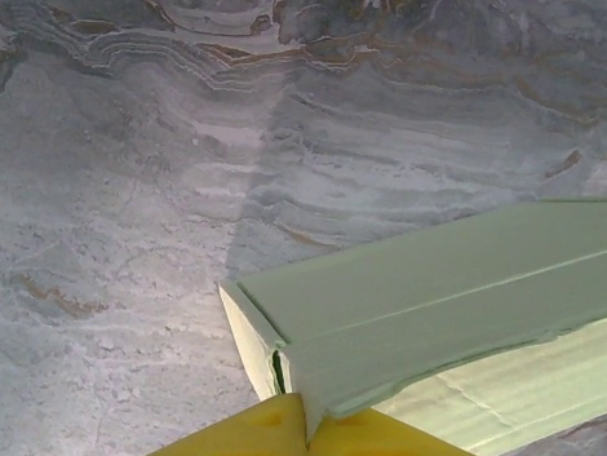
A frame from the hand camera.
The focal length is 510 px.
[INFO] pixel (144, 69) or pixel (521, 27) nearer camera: pixel (144, 69)
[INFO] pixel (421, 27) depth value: 9 in
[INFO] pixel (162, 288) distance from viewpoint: 8 in
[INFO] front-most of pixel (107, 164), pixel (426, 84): pixel (107, 164)
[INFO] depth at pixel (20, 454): 7 in
